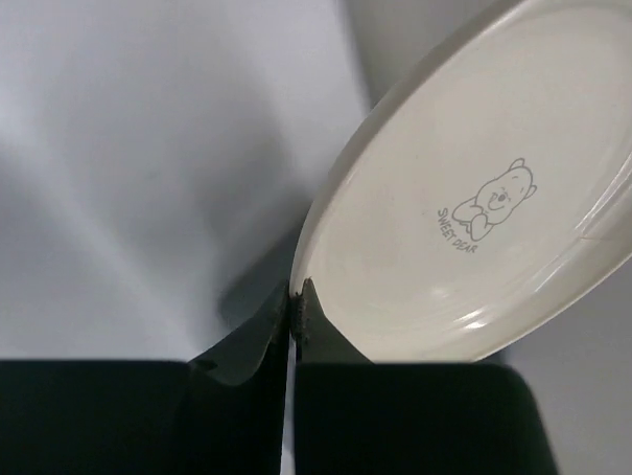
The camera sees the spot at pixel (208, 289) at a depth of 0.415 metres.
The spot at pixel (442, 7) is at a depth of 0.400 metres.
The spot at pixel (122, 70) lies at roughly 0.313 metres from the camera.
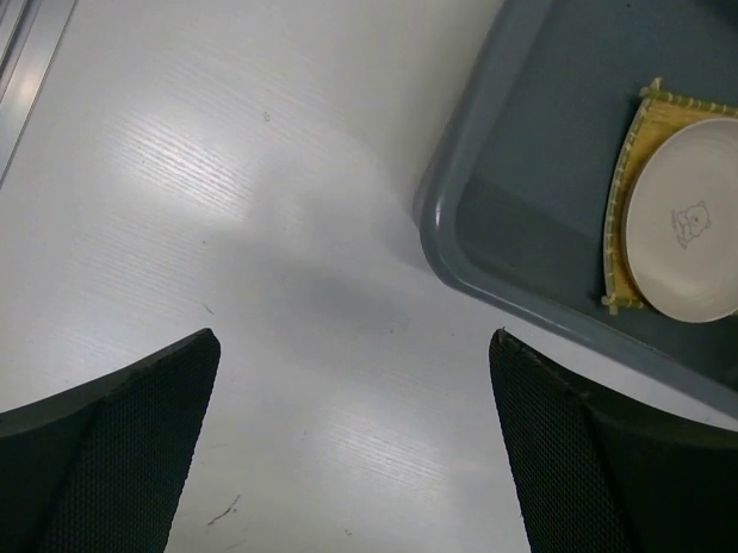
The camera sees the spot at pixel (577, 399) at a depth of 0.088 metres.
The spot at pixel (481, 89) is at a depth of 0.273 metres.
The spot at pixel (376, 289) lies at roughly 0.431 metres from the camera.
